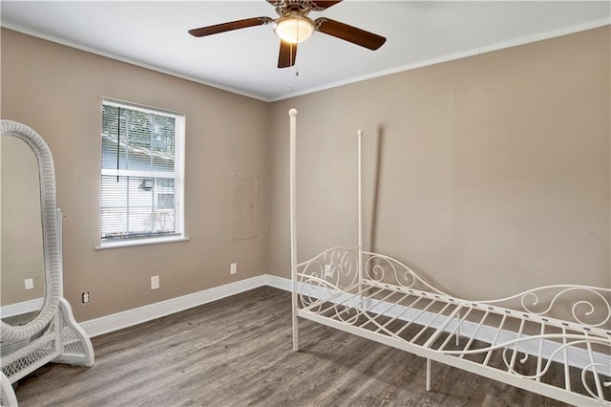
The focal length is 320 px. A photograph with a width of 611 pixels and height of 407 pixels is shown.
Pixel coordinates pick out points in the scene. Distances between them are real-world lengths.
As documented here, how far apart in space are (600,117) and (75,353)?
431cm

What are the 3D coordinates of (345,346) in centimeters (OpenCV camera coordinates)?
(34, 123, 279)

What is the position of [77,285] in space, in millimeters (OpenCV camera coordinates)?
(-2011, 721, 2854)

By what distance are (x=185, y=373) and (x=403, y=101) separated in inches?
122

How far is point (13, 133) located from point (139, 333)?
6.31 ft

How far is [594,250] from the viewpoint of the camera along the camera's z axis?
7.89 ft

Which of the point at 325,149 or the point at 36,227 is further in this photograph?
the point at 325,149

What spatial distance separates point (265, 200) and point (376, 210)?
1685mm

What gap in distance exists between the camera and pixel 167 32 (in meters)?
2.57

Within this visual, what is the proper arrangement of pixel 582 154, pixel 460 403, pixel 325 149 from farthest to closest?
pixel 325 149 > pixel 582 154 > pixel 460 403

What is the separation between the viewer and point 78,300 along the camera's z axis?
9.37 ft

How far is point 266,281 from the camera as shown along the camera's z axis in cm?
455

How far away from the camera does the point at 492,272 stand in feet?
9.25

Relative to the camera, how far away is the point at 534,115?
8.60 ft

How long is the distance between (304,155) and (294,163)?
1.47m

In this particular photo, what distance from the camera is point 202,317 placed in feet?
11.1

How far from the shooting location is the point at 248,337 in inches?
116

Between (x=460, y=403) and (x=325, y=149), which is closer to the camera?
(x=460, y=403)

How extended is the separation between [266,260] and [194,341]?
1813mm

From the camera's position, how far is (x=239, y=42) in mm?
2738

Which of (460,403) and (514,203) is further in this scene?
(514,203)

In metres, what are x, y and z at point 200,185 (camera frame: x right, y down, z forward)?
(-1.22, -0.20, 3.73)

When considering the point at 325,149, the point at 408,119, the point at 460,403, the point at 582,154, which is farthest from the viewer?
the point at 325,149
